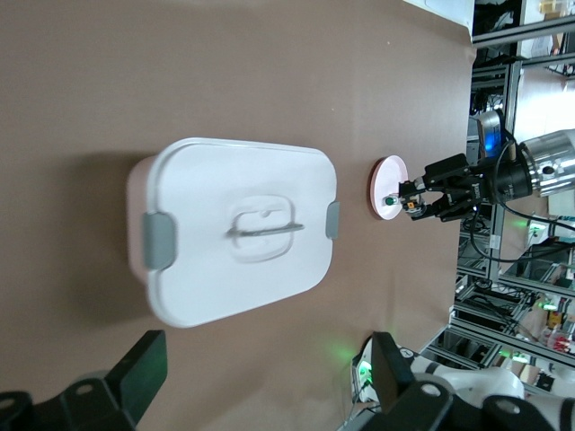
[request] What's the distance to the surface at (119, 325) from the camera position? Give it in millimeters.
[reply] Approx. 532 mm
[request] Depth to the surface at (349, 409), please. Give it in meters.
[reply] Approx. 1.046 m
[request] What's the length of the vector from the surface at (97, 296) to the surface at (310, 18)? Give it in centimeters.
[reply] Approx. 65.3 cm
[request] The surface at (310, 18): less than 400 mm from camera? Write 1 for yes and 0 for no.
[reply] 0
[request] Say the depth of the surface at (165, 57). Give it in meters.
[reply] Approx. 0.521 m
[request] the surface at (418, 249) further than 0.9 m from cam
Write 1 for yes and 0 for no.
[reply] 1
